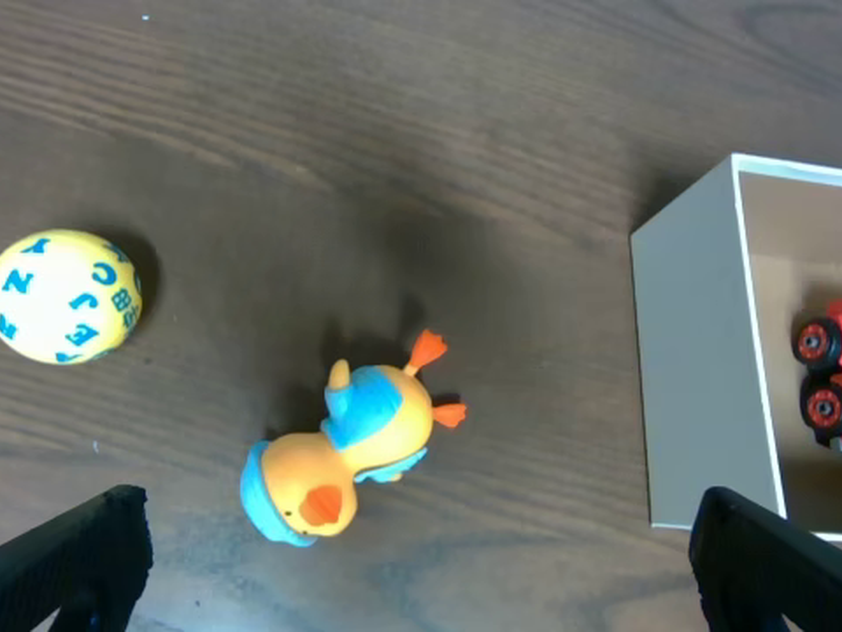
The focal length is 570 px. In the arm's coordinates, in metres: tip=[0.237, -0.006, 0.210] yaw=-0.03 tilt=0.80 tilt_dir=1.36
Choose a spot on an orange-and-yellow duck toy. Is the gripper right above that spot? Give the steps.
Orange-and-yellow duck toy: pixel (306, 467)
Where the gripper would land: (341, 512)
Gap right in the picture ≈ -0.018 m
Gap up in the picture ≈ 0.018 m
Picture right, in the arm's axes = (cos(yaw), sin(yaw)) = (cos(-0.03), sin(-0.03)) = (1.000, -0.030)
Picture up, in the arm's axes = (-sin(yaw), cos(yaw)) = (0.030, 1.000)
Move = gap right × picture right + gap up × picture up = -0.018 × (1.000, -0.030) + 0.018 × (0.030, 1.000) = (-0.017, 0.019) m
Goal = tip + move = (0.237, -0.006) + (-0.017, 0.019) = (0.220, 0.013) m
Distance to move = √((-0.017)² + 0.019²) = 0.025 m
Lined up (within 0.02 m)? 0.025 ≥ 0.02, so no
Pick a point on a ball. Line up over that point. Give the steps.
Ball: pixel (64, 304)
Where the gripper would land: (341, 512)
Gap right in the picture ≈ -0.129 m
Gap up in the picture ≈ 0.085 m
Picture right, in the arm's axes = (cos(yaw), sin(yaw)) = (cos(-0.03), sin(-0.03)) = (1.000, -0.030)
Picture up, in the arm's axes = (-sin(yaw), cos(yaw)) = (0.030, 1.000)
Move = gap right × picture right + gap up × picture up = -0.129 × (1.000, -0.030) + 0.085 × (0.030, 1.000) = (-0.126, 0.089) m
Goal = tip + move = (0.237, -0.006) + (-0.126, 0.089) = (0.111, 0.083) m
Distance to move = √((-0.126)² + 0.089²) = 0.154 m
Lined up to begin with (within 0.02 m)? 0.154 ≥ 0.02, so no
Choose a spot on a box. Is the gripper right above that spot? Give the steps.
Box: pixel (784, 236)
Where the gripper would land: (341, 512)
Gap right in the picture ≈ 0.276 m
Gap up in the picture ≈ 0.170 m
Picture right, in the arm's axes = (cos(yaw), sin(yaw)) = (cos(-0.03), sin(-0.03)) = (1.000, -0.030)
Picture up, in the arm's axes = (-sin(yaw), cos(yaw)) = (0.030, 1.000)
Move = gap right × picture right + gap up × picture up = 0.276 × (1.000, -0.030) + 0.170 × (0.030, 1.000) = (0.281, 0.162) m
Goal = tip + move = (0.237, -0.006) + (0.281, 0.162) = (0.518, 0.156) m
Distance to move = √(0.281² + 0.162²) = 0.324 m
Lined up (within 0.02 m)? 0.324 ≥ 0.02, so no
